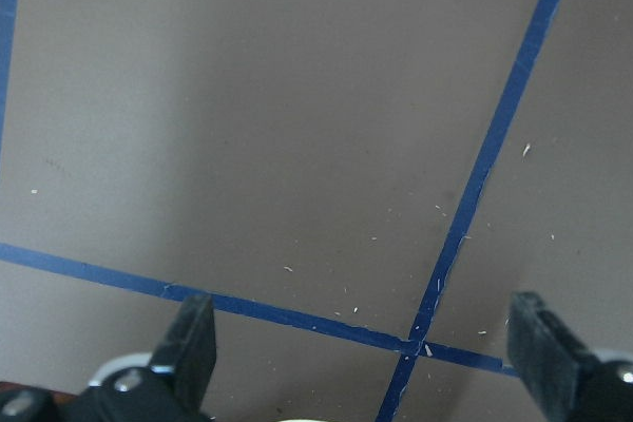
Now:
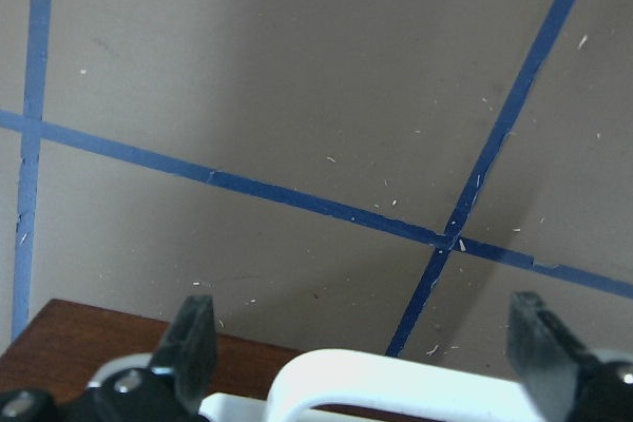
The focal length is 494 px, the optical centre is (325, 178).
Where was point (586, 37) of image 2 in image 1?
[529, 145]
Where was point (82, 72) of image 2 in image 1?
[33, 191]
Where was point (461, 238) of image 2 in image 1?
[427, 344]
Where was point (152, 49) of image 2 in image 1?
[104, 167]
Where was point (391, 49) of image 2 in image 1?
[342, 161]
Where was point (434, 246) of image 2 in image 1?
[399, 352]
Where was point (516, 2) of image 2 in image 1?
[459, 115]
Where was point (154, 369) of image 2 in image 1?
on the gripper
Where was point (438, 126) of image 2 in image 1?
[393, 232]
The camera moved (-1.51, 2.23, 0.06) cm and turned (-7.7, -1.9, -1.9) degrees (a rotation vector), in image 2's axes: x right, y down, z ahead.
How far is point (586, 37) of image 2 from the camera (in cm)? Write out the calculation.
Same point in image 1: (529, 145)
Lens distortion: small
Without the rotation = (529, 145) rotated by (7.7, 1.9, 1.9) degrees = (554, 84)
Disparity in y = 84 - 37 = 47 px
Pixels from centre = 84 - 178 = -94 px
Depth = (focal length · move down - pixels from centre · move ahead) / disparity = (494 · 2.23 - (-94) · 0.06) / 47 = (1101.62 - (-5.64)) / 47 = 1107.26 / 47 = 23.6 cm
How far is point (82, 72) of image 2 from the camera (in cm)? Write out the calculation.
Same point in image 1: (33, 191)
Lens distortion: small
Without the rotation = (33, 191) rotated by (7.7, 1.9, 1.9) degrees = (54, 115)
Disparity in y = 115 - 72 = 43 px
Pixels from centre = 115 - 178 = -63 px
Depth = (focal length · move down - pixels from centre · move ahead) / disparity = (494 · 2.23 - (-63) · 0.06) / 43 = (1101.62 - (-3.78)) / 43 = 1105.4 / 43 = 25.7 cm
